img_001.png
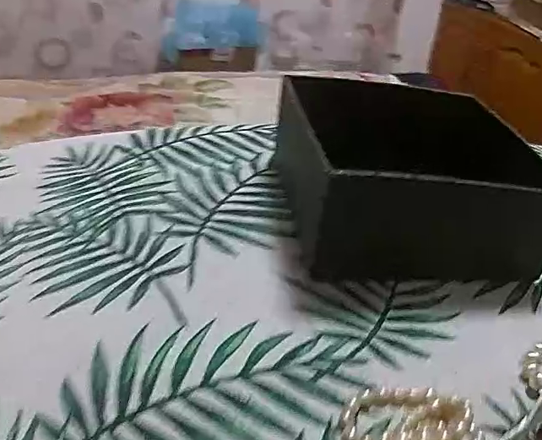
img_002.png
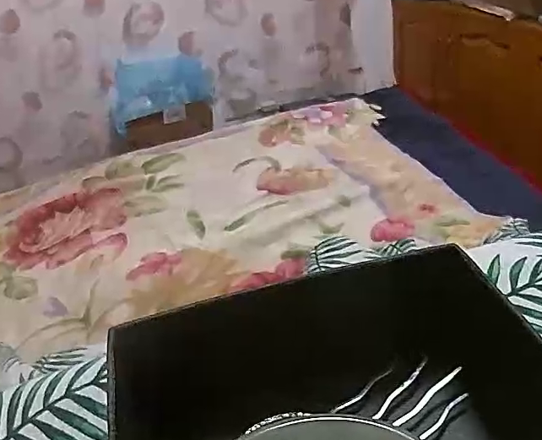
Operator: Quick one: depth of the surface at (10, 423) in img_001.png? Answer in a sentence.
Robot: The range from the camera to the surface at (10, 423) in img_001.png is 16.0 centimetres.
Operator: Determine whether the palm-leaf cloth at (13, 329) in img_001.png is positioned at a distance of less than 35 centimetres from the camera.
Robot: yes
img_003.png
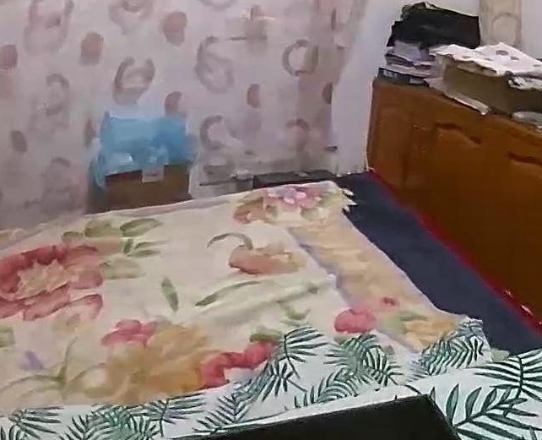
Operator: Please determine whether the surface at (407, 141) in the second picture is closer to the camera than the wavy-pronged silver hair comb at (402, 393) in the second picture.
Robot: no
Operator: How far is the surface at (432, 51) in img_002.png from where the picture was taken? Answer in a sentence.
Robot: The range from the camera to the surface at (432, 51) in img_002.png is 191.5 centimetres.
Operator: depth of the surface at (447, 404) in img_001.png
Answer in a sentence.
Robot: In camera coordinates, the surface at (447, 404) in img_001.png has a depth of 17.3 centimetres.
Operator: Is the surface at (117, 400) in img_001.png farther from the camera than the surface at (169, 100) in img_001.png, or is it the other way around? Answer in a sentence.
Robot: Of the two, the surface at (117, 400) in img_001.png and the surface at (169, 100) in img_001.png, the farther is the surface at (169, 100) in img_001.png.
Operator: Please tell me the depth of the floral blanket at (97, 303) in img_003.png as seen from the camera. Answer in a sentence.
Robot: The distance from the camera to the floral blanket at (97, 303) in img_003.png is 92.6 centimetres.
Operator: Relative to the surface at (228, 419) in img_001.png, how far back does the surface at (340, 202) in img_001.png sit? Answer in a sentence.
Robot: Taking the surface at (228, 419) in img_001.png as the reference, the surface at (340, 202) in img_001.png is farther away by 4.0 centimetres.
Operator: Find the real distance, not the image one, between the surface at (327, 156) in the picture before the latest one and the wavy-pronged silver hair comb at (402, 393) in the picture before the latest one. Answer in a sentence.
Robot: Measured in 3D, the distance from the surface at (327, 156) in the picture before the latest one to the wavy-pronged silver hair comb at (402, 393) in the picture before the latest one is 95.4 centimetres.
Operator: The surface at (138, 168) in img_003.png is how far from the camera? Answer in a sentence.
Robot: The surface at (138, 168) in img_003.png sits 184.2 centimetres from the camera.
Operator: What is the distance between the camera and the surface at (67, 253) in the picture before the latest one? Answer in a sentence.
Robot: By my estimate, the surface at (67, 253) in the picture before the latest one is 91.1 centimetres from the camera.
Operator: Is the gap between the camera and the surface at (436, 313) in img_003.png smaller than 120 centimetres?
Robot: yes
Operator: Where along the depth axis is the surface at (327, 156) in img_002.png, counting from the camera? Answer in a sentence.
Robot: The depth of the surface at (327, 156) in img_002.png is 112.0 centimetres.
